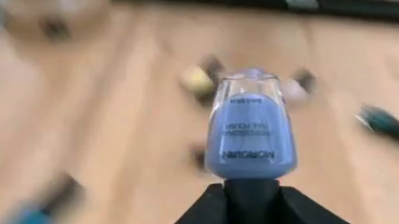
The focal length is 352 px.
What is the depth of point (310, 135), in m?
0.339
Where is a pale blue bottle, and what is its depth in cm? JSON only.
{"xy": [252, 140], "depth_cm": 9.5}
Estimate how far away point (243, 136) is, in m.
0.095
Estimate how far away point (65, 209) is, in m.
0.254
